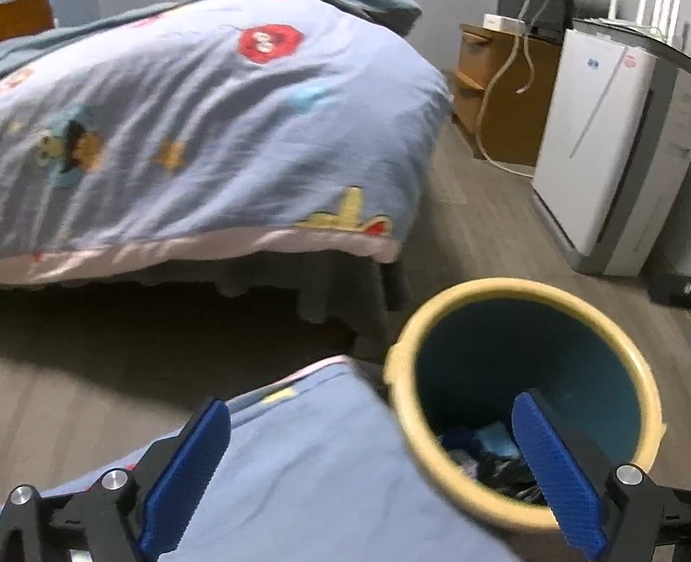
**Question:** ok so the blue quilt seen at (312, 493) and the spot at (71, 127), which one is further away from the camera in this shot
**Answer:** spot at (71, 127)

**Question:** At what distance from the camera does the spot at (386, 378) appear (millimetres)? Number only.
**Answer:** 304

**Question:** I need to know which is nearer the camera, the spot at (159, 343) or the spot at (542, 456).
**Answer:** spot at (542, 456)

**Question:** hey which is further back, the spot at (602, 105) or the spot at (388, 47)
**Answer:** spot at (602, 105)

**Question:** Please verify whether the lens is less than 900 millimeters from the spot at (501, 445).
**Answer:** yes

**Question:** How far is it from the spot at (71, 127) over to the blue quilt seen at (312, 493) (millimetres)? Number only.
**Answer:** 545

